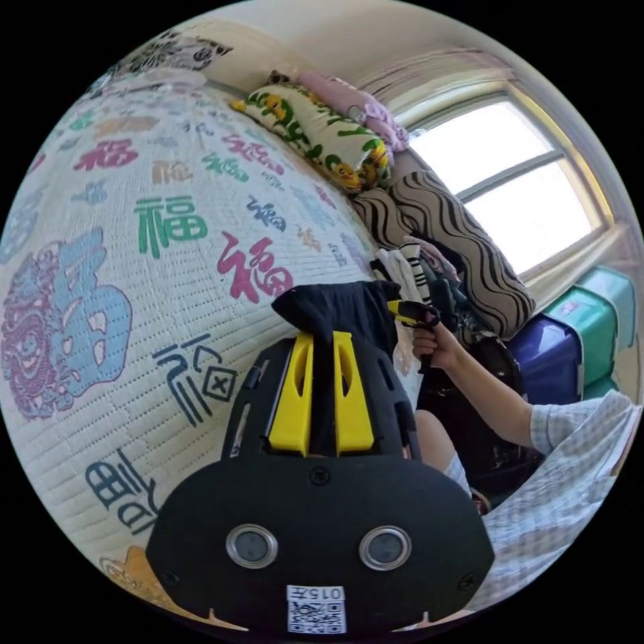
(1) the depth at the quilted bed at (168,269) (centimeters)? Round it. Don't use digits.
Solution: sixteen centimetres
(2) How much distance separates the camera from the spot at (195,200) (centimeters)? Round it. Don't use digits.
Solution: twenty-one centimetres
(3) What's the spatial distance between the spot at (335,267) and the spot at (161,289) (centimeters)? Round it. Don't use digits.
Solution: thirty-six centimetres
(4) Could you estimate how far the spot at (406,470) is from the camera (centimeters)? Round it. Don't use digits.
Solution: five centimetres
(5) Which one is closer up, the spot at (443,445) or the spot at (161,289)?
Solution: the spot at (161,289)
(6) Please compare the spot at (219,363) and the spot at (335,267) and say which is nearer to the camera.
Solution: the spot at (219,363)
